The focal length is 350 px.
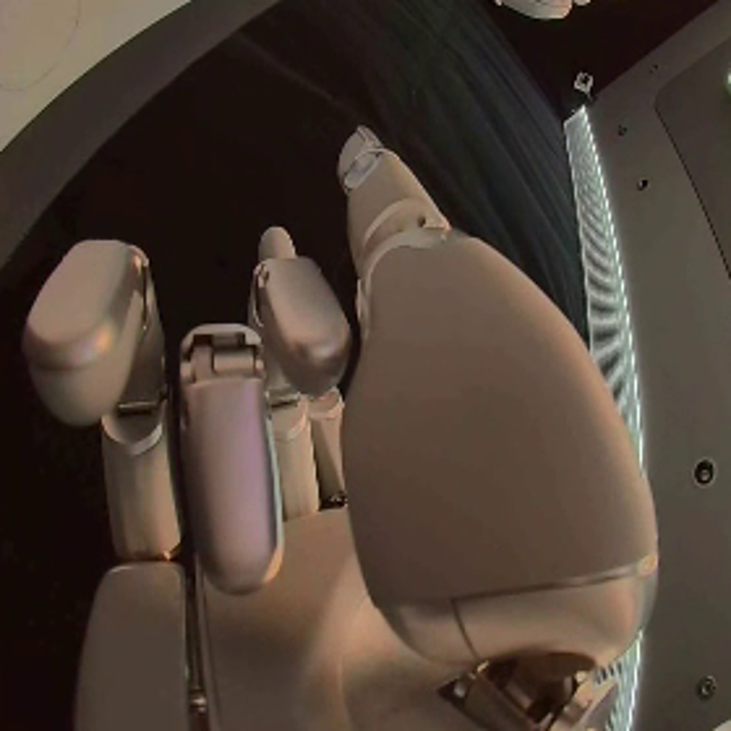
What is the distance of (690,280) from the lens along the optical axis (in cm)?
121.2

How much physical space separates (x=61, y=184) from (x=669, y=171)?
2.508m

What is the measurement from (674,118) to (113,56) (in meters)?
2.741

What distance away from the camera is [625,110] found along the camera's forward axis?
192.1cm

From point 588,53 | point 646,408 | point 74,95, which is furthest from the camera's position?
point 588,53

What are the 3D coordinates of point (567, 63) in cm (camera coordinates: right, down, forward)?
(175.1, -201.0, 224.3)

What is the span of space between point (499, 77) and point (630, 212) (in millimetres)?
1036

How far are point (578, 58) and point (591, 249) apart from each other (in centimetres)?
161.6

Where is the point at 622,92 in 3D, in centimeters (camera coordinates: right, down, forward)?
(208.2, -167.5, 200.2)

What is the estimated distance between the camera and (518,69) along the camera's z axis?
2123mm

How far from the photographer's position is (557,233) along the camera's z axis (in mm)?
1577

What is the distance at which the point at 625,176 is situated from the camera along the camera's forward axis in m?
1.764

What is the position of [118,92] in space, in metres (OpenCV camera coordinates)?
(-0.220, -0.181, 0.224)

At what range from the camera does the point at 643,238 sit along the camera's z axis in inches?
59.73

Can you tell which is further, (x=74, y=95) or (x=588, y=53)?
(x=588, y=53)

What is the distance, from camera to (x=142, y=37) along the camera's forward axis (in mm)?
206

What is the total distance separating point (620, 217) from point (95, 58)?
7.800ft

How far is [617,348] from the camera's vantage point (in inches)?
56.76

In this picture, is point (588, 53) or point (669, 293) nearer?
point (669, 293)

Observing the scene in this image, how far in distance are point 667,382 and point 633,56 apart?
238.8 cm

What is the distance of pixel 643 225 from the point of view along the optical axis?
60.67 inches

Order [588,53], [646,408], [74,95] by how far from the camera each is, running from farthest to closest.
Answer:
[588,53] → [646,408] → [74,95]
